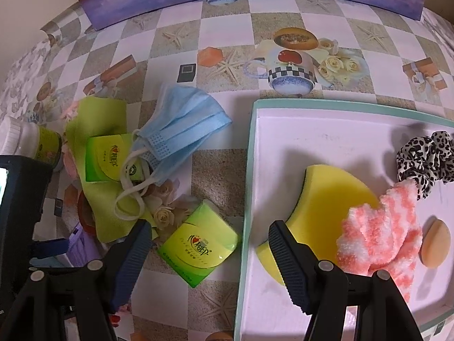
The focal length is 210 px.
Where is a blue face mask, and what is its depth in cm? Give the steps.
Location: (187, 116)
Opposite edges: (121, 183), (207, 94)
Size in pixels = √((207 - 121)² + (183 - 94)²) = 124 px
Physical size ≈ 11.4 cm
Depth = focal length × physical size / size in pixels = 210 × 11.4 / 124 = 19.3 cm
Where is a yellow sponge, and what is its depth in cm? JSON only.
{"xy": [330, 191], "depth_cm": 13.4}
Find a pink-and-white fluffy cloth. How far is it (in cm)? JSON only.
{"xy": [384, 237], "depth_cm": 9.9}
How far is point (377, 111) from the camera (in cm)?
14.4
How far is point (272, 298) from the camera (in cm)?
15.5
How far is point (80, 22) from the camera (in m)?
0.307
